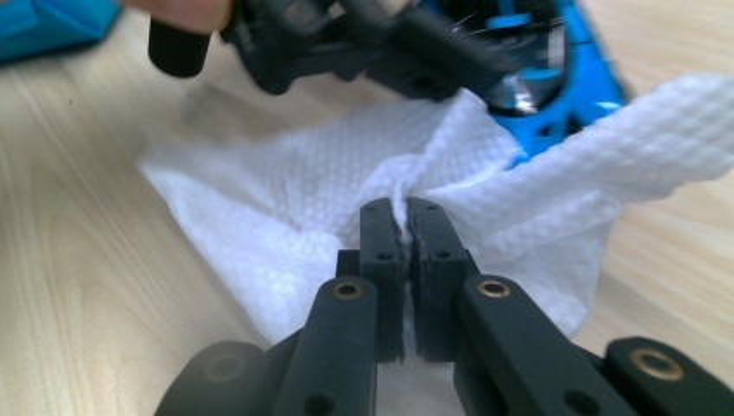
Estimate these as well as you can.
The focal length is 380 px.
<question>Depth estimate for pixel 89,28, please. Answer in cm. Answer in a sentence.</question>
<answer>Pixel 89,28 is at a depth of 22.0 centimetres.</answer>
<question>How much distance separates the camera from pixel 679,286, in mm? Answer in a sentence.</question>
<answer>Looking through the camera, pixel 679,286 is about 109 millimetres away.</answer>
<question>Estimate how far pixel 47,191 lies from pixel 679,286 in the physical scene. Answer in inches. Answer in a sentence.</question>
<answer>Measured in 3D, the distance from pixel 679,286 to pixel 47,191 is 9.8 inches.</answer>
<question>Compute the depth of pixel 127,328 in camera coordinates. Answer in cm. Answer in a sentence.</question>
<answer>Pixel 127,328 appears at a camera distance of 13.2 centimetres.</answer>
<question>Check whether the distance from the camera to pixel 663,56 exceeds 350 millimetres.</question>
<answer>No.</answer>
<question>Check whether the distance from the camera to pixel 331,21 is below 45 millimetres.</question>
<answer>No.</answer>
